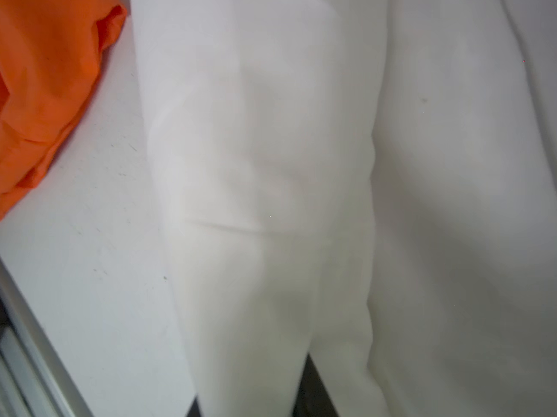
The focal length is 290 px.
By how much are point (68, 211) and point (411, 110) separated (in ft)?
0.722

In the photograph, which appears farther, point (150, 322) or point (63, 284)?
point (63, 284)

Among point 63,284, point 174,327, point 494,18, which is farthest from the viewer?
point 63,284

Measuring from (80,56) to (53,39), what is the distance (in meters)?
0.019

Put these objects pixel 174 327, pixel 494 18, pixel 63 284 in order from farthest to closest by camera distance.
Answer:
1. pixel 63 284
2. pixel 174 327
3. pixel 494 18

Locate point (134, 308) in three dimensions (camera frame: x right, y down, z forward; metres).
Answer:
(-0.090, 0.057, 0.175)

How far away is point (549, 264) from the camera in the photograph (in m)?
0.111

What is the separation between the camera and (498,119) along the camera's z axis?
11.2cm

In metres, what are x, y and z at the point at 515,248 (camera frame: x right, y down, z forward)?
(0.085, 0.013, 0.113)

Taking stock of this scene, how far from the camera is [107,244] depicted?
18.1 centimetres

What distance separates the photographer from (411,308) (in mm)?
125

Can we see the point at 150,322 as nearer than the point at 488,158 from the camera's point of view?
No

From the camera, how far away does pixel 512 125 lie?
0.111 metres

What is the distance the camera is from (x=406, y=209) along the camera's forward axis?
12.3 centimetres

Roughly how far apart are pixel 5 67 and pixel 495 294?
11.70 inches

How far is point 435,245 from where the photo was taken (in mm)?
121

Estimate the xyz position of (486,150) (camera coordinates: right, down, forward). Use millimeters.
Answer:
(77, -21, 113)

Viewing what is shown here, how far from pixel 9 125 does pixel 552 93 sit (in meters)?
0.289

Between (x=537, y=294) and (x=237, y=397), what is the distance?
111 mm

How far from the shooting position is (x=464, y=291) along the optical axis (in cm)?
11.9

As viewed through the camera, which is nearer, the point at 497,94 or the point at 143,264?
the point at 497,94

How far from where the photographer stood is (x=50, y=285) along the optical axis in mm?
202

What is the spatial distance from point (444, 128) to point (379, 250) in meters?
0.052
